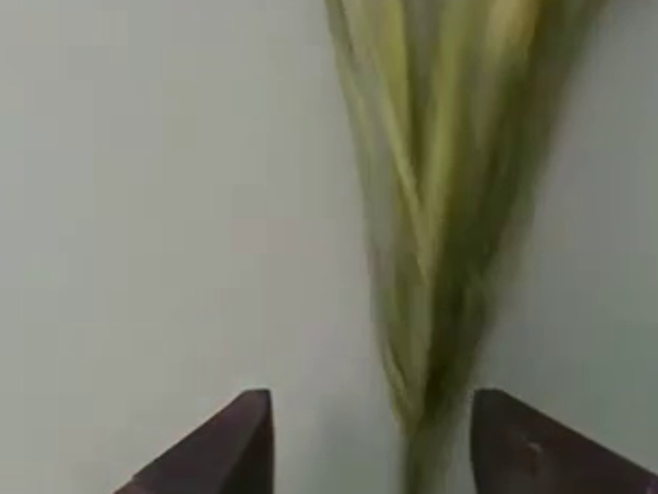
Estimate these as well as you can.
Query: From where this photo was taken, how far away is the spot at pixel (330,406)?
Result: 15.6 cm or so.
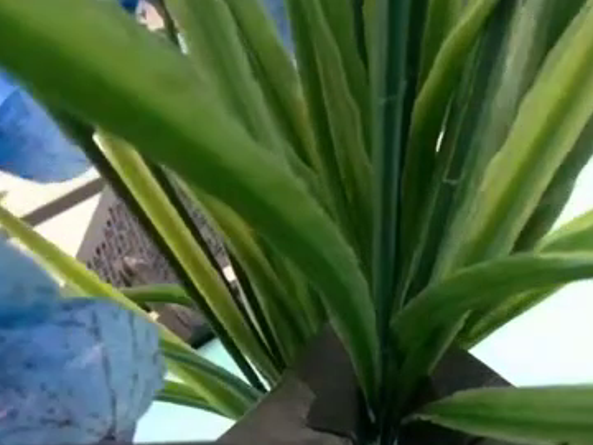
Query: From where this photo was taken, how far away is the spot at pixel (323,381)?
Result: 7.2 cm or so.
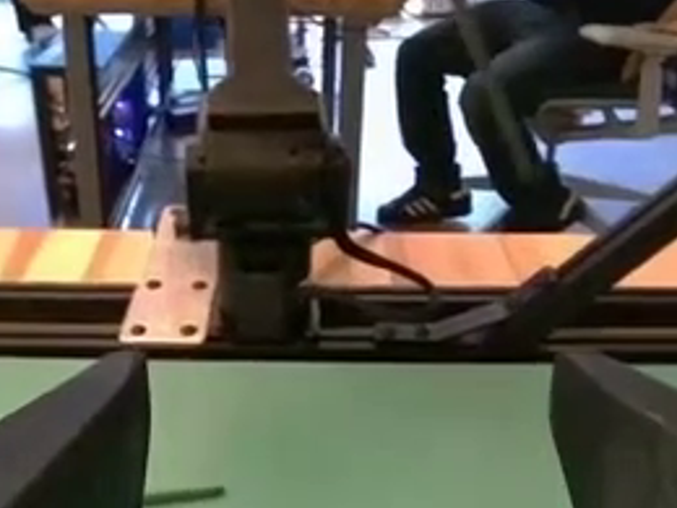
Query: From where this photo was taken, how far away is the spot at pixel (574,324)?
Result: 52.0 cm or so.
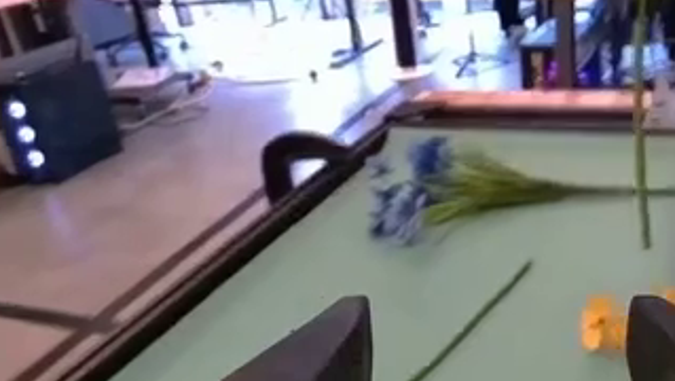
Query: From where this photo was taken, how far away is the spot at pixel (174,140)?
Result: 361.3 cm or so.
